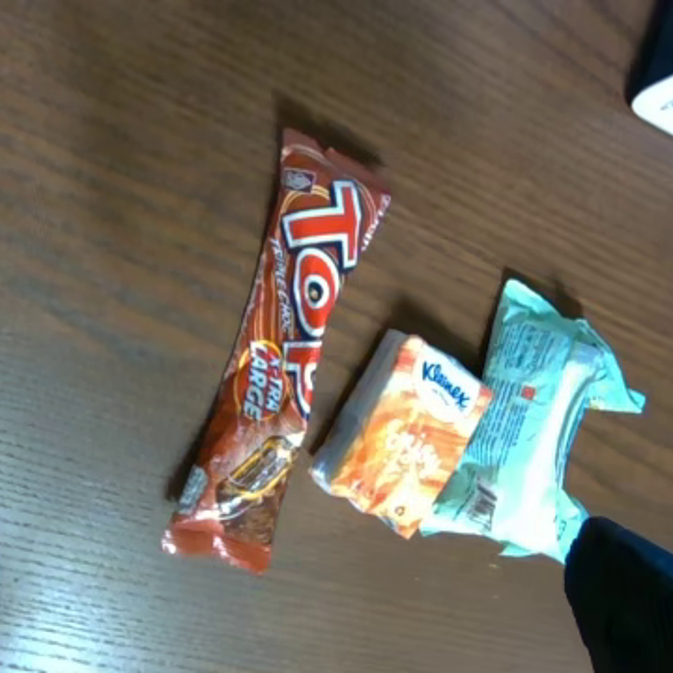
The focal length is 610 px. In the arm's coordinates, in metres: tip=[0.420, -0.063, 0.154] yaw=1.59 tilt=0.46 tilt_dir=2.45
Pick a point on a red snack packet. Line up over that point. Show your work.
Red snack packet: pixel (331, 204)
Spot straight below the gripper: (150, 378)
Gap right in the picture ~ 0.063 m
Gap up in the picture ~ 0.069 m
Picture right, in the arm's axes = (cos(yaw), sin(yaw)) = (cos(1.59), sin(1.59)) = (-0.019, 1.000)
Picture up, in the arm's axes = (-sin(yaw), cos(yaw)) = (-1.000, -0.019)
Move = gap right * picture right + gap up * picture up = 0.063 * (-0.019, 1.000) + 0.069 * (-1.000, -0.019) = (-0.070, 0.062) m
Target = tip + move = (0.420, -0.063) + (-0.070, 0.062) = (0.350, -0.001) m
Length of the move = sqrt((-0.070)**2 + 0.062**2) = 0.094 m
Lined up before the move (within 0.02 m)? 0.094 >= 0.02, so no
